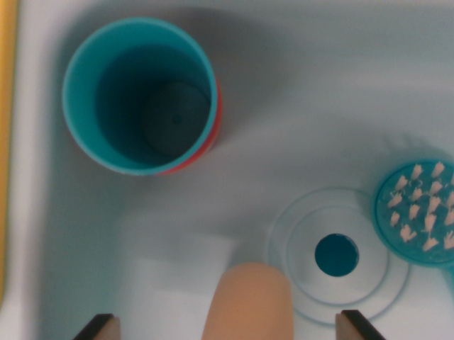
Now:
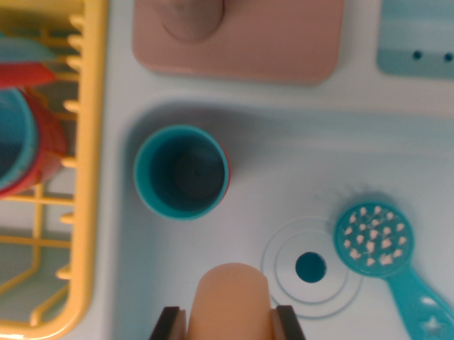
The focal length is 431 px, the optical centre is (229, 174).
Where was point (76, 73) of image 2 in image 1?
out of view
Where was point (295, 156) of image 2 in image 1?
[315, 99]
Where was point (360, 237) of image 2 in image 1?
[415, 208]
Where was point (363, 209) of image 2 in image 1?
[418, 168]
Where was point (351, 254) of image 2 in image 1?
[402, 233]
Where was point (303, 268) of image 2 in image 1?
[326, 256]
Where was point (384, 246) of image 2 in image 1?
[449, 221]
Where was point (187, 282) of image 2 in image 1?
[163, 278]
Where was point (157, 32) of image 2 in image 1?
out of view
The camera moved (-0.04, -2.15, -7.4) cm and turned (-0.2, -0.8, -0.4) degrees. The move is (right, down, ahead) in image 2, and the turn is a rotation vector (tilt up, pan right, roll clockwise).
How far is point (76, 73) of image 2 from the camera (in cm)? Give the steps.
Same point in image 1: out of view, so can't triangulate
Depth by eye ≈ 23.2 cm
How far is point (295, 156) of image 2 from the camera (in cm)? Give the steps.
Same point in image 1: (315, 99)
Lens distortion: small
With the camera's turn undone = (315, 99) rotated by (0.2, 0.8, 0.4) degrees = (322, 98)
Shift in y = 98 − 156 = -58 px
Pixels from centre = 98 − 174 = -76 px
Depth = (focal length × move down − pixels from centre × move ahead) / shift = (431 × (-2.15) − (-76) × (-7.4)) / (-58) = (-926.65 − 562.4) / (-58) = -1489.05 / (-58) = 25.7 cm
